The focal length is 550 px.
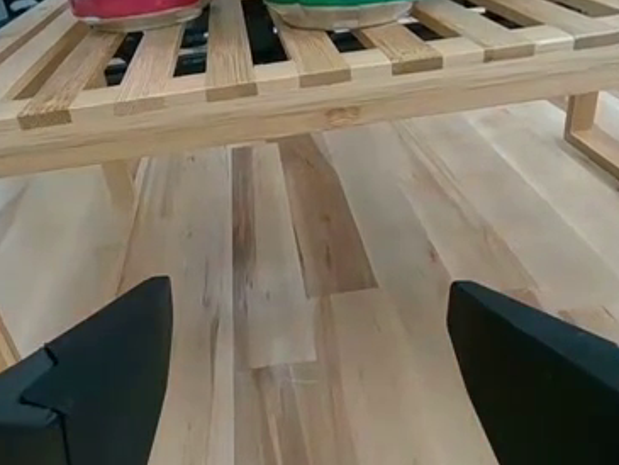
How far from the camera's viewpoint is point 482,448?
245mm

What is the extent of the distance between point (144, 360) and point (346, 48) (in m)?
0.128

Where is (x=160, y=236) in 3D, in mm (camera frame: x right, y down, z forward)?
(-111, 3, 402)

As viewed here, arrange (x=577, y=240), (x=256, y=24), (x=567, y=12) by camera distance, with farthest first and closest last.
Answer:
(x=577, y=240), (x=256, y=24), (x=567, y=12)

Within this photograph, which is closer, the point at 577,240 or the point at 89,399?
the point at 89,399

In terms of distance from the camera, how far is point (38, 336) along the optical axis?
1.062 ft

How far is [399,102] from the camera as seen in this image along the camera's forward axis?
165mm

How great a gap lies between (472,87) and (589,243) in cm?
23.5

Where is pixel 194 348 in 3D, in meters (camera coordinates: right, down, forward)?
(-0.065, 0.065, 0.307)

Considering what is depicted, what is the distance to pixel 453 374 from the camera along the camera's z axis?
0.279 metres

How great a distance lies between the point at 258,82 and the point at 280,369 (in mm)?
178

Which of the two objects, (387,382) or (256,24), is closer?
(256,24)

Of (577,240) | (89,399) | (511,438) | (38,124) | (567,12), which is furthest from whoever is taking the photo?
(577,240)

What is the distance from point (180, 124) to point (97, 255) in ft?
0.864

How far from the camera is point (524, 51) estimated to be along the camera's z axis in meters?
0.162

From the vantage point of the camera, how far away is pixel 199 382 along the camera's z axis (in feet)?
0.943

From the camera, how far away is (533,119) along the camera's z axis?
0.506m

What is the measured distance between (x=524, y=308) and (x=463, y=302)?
1.2 cm

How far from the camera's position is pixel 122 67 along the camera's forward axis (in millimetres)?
200

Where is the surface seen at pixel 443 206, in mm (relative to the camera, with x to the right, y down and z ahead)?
(96, -20, 405)

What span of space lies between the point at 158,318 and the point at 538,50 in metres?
0.135

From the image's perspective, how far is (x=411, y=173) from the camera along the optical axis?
44.9 centimetres

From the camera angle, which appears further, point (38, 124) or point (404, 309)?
point (404, 309)
